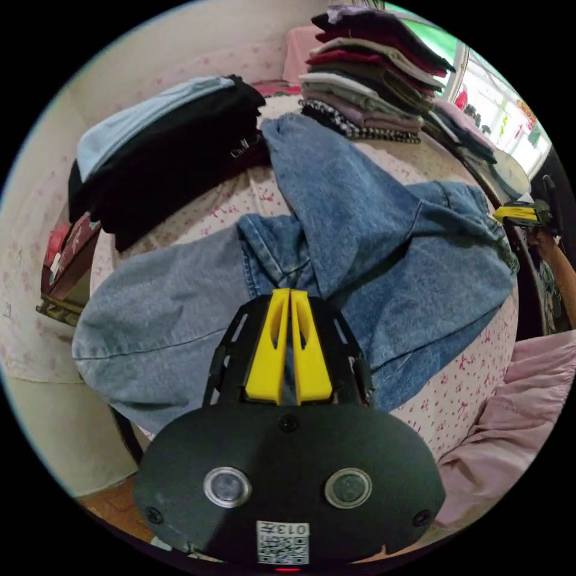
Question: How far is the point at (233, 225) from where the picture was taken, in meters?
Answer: 0.258m

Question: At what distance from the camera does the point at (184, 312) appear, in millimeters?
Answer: 224mm

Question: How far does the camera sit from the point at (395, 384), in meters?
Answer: 0.172m

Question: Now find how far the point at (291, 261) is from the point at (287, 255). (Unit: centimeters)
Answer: 1.2cm

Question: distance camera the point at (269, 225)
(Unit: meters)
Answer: 0.241m

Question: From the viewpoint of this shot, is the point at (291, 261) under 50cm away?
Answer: yes

